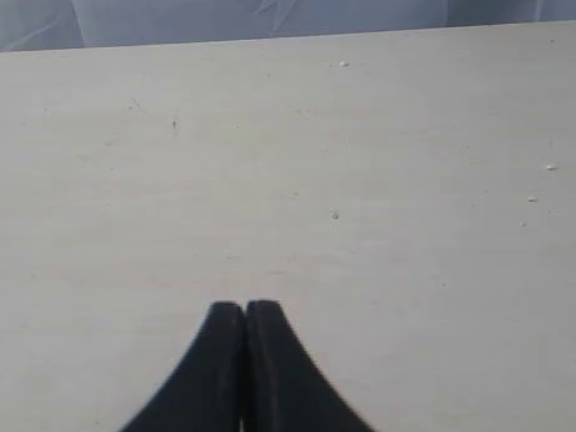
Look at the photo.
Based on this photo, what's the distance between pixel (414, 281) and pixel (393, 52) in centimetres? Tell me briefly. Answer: Pixel (414, 281) and pixel (393, 52) sit about 32.2 centimetres from each other.
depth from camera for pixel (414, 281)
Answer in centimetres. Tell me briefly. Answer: Seen from the camera, pixel (414, 281) lies at a depth of 36.8 centimetres.
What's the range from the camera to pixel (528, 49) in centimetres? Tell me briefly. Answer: Pixel (528, 49) lies at roughly 60.9 centimetres from the camera.
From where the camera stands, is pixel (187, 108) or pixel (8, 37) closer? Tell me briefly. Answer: Of the two, pixel (187, 108) and pixel (8, 37), the one nearest the camera is pixel (187, 108).
